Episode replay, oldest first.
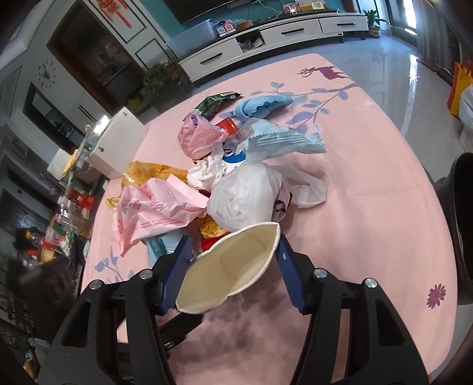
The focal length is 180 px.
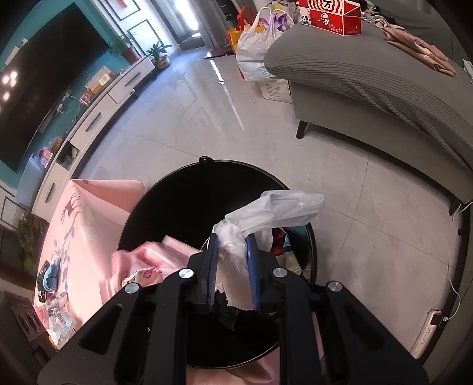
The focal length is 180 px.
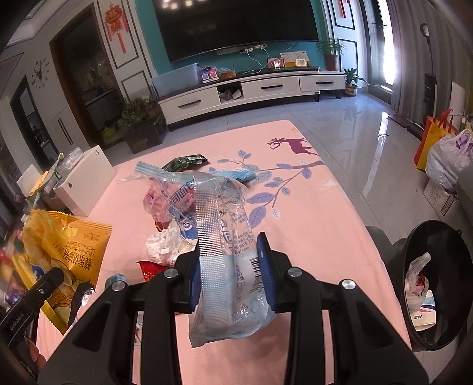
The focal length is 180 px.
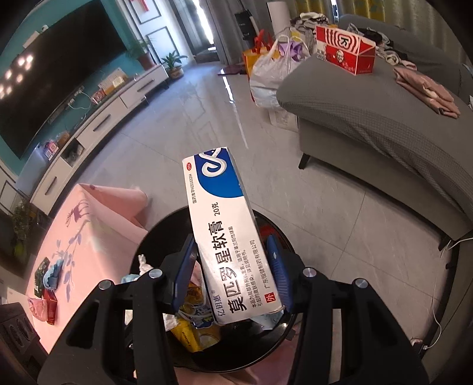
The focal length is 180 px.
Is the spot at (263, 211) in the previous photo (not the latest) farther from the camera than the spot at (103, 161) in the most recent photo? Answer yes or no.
no

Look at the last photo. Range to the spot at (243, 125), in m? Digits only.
0.982

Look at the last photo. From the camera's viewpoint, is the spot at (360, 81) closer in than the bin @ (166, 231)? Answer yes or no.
no

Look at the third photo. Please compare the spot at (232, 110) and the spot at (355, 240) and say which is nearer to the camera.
spot at (355, 240)

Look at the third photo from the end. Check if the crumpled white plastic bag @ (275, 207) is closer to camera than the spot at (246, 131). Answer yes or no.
yes

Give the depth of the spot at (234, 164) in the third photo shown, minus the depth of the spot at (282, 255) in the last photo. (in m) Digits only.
0.292

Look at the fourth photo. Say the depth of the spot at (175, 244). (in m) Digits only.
0.265

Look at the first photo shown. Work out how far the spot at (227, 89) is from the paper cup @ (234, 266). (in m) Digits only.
0.436

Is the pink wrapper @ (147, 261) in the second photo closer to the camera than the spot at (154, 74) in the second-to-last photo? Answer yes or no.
yes

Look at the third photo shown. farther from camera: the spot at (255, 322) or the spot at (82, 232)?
spot at (82, 232)

